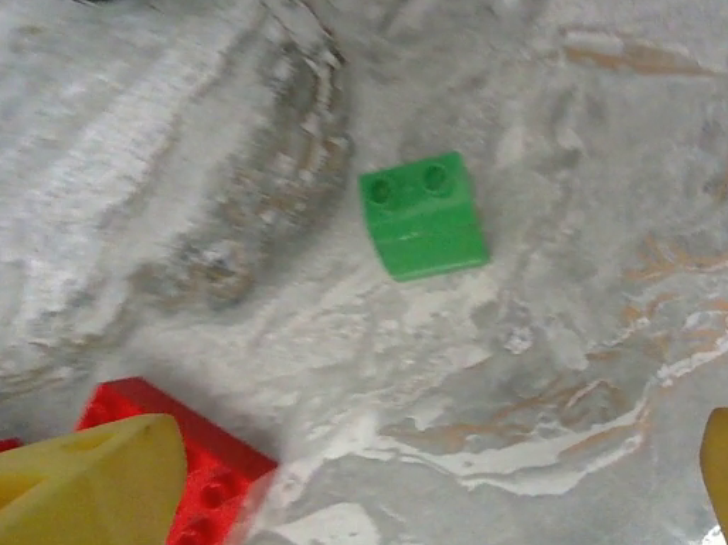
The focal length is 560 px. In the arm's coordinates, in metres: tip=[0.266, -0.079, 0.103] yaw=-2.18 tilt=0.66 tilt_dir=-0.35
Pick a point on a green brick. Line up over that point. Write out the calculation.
Green brick: at (424, 217)
Spot straight below the gripper: (497, 390)
Error right in the image ≈ -0.016 m
Error up in the image ≈ 0.051 m
Image right, in the arm's axes = (cos(yaw), sin(yaw)) = (cos(-2.18), sin(-2.18)) = (-0.572, -0.820)
Image up, in the arm's axes = (-sin(yaw), cos(yaw)) = (0.820, -0.572)
Move = error right · image right + error up · image up = -0.016 · (-0.572, -0.820) + 0.051 · (0.820, -0.572) = (0.051, -0.016) m
New position = tip + move = (0.266, -0.079) + (0.051, -0.016) = (0.317, -0.095) m
Length of the move = √(0.051² + (-0.016)²) = 0.053 m
Lined up to begin with (within 0.02 m)? 0.053 ≥ 0.02, so no
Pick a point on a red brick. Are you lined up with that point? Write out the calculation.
Red brick: at (218, 467)
Spot straight below the gripper: (497, 390)
Error right in the image ≈ -0.085 m
Error up in the image ≈ -0.021 m
Image right, in the arm's axes = (cos(yaw), sin(yaw)) = (cos(-2.18), sin(-2.18)) = (-0.572, -0.820)
Image up, in the arm's axes = (-sin(yaw), cos(yaw)) = (0.820, -0.572)
Move = error right · image right + error up · image up = -0.085 · (-0.572, -0.820) + (-0.021) · (0.820, -0.572) = (0.031, 0.082) m
New position = tip + move = (0.266, -0.079) + (0.031, 0.082) = (0.297, 0.003) m
Length of the move = √(0.031² + 0.082²) = 0.088 m
Lined up (within 0.02 m)? 0.088 ≥ 0.02, so no
